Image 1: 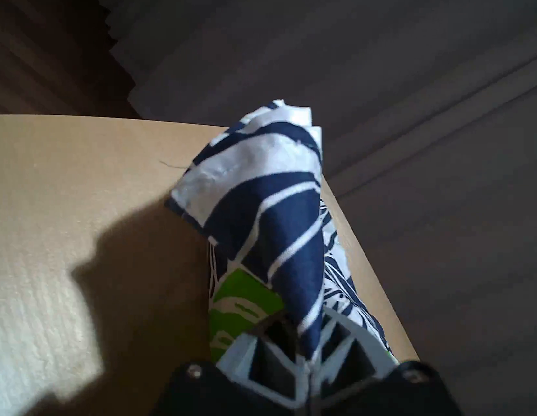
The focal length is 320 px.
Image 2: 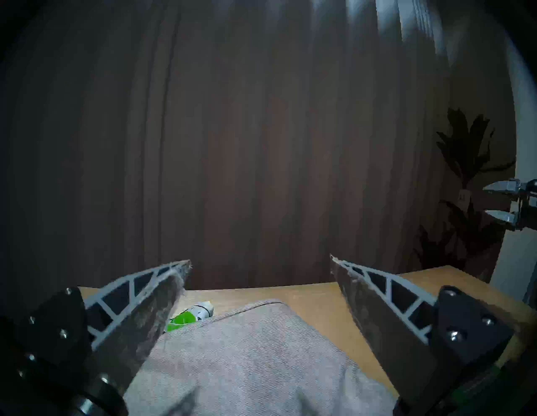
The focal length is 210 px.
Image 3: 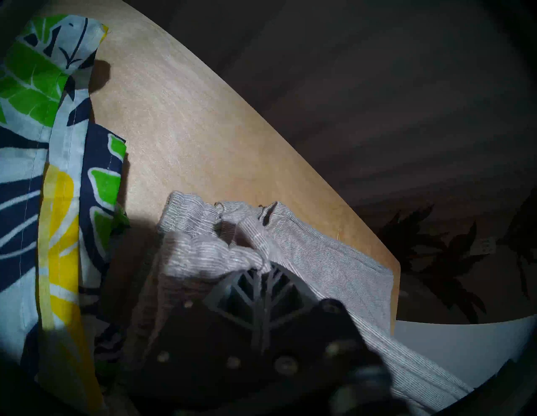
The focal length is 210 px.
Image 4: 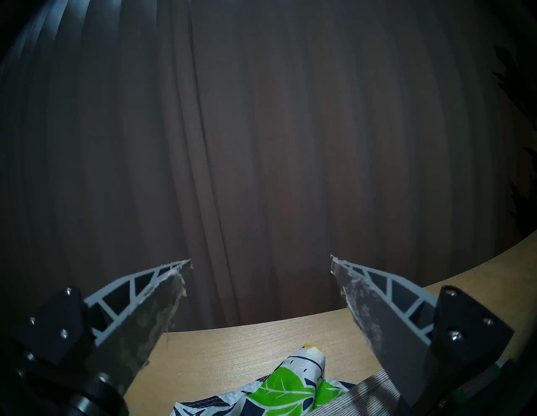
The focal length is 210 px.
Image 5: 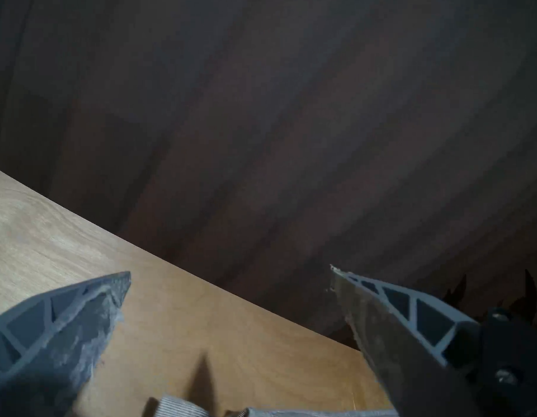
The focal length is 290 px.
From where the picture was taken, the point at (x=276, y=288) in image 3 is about 10.6cm away.
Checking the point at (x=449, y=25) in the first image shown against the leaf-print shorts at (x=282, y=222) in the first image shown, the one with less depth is the leaf-print shorts at (x=282, y=222) in the first image shown.
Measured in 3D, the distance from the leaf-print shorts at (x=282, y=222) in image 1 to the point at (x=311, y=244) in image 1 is 1.1cm.
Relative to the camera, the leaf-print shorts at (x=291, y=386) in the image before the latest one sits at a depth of 16.1cm.
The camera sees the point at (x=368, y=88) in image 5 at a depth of 65.8cm.
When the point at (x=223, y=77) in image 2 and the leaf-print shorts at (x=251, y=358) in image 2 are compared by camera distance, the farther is the point at (x=223, y=77) in image 2.
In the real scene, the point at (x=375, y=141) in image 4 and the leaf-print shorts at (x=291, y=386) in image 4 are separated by 85.7cm, point to point.
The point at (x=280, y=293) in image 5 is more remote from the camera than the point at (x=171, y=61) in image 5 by 50.3cm.
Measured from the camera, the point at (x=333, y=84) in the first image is 93.6cm away.
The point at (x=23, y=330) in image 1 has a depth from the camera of 11.7cm.
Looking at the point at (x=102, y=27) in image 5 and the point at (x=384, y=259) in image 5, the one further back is the point at (x=384, y=259) in image 5.
